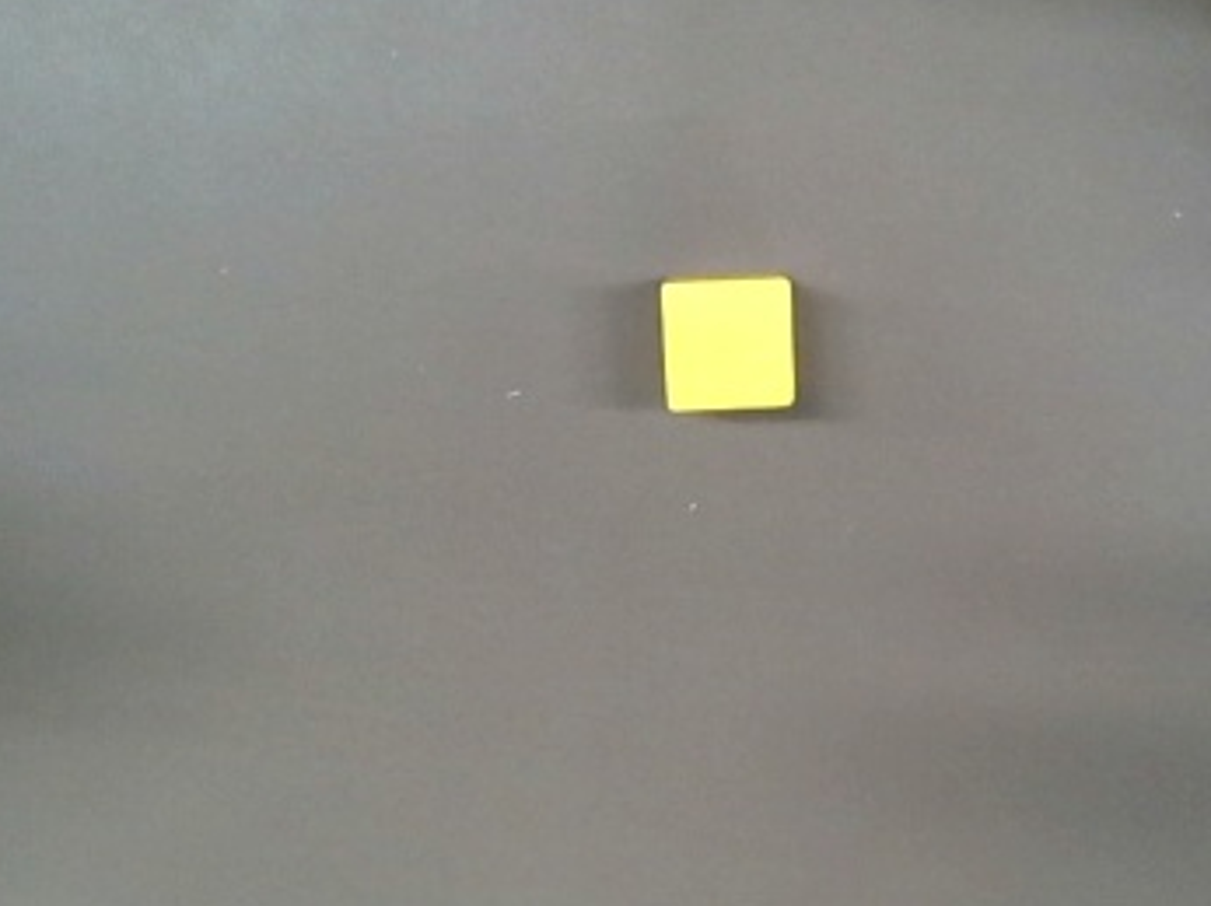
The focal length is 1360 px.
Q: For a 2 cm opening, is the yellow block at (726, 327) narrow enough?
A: No
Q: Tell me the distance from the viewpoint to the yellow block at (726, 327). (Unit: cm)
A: 51.4
